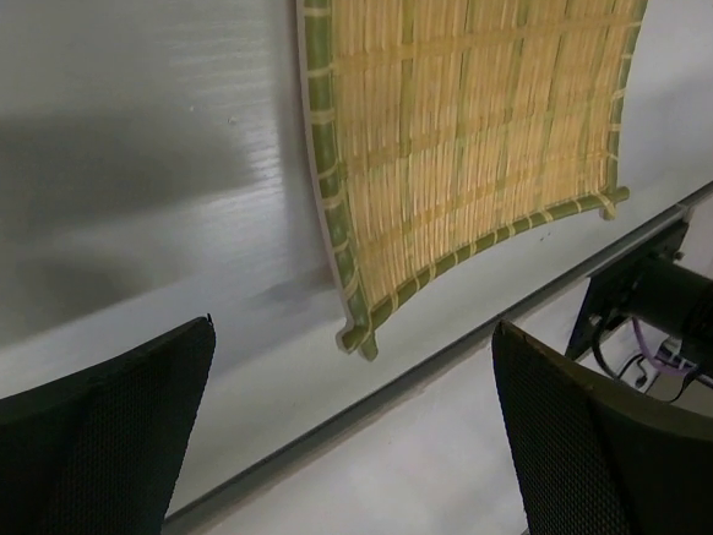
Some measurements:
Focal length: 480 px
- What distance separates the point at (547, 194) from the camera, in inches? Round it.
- 11 in
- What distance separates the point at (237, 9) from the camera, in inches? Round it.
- 5 in
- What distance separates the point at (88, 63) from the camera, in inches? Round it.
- 5 in
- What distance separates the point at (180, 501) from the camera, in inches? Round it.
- 8 in
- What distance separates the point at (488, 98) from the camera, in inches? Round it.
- 8 in
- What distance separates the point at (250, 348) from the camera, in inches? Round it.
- 8 in
